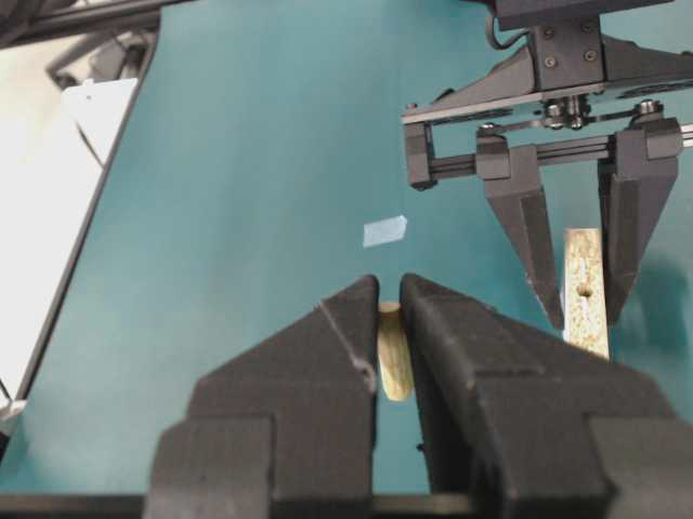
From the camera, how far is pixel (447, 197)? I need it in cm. It's about 41 cm away.
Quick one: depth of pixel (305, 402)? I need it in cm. Looks like 8 cm.
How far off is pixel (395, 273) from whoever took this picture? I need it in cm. I'd estimate 39 cm.
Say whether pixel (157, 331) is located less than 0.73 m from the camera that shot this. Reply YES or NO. YES
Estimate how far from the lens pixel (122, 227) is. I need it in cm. Roughly 48 cm from the viewpoint.
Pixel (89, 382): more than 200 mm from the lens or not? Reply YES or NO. YES
